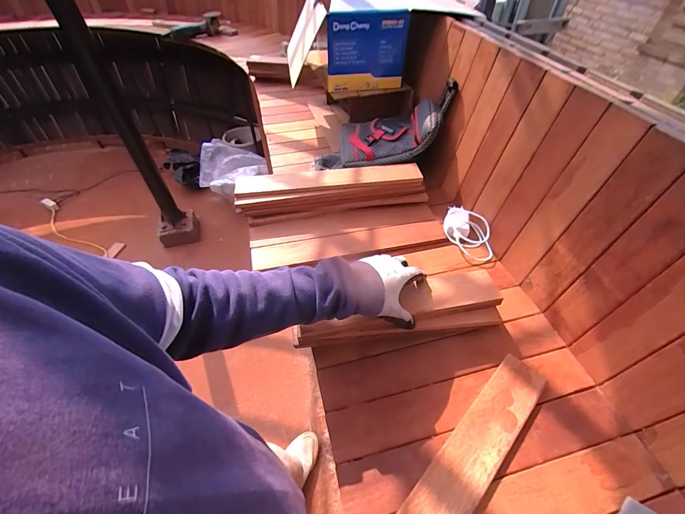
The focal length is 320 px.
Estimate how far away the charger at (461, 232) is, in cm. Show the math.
Opposite edges: (446, 213), (493, 256)
Actual size ~ 14.2 cm
Size in pixels = sqrt((493 - 446)**2 + (256 - 213)**2) = 64 px
Depth = focal length * actual size / size in pixels = 320 * 14.2 / 64 = 71.0 cm
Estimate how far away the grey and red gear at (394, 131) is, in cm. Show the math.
Opposite edges: (313, 164), (449, 105)
Actual size ~ 38.2 cm
Size in pixels = sqrt((449 - 313)**2 + (164 - 105)**2) = 148 px
Depth = focal length * actual size / size in pixels = 320 * 38.2 / 148 = 82.6 cm
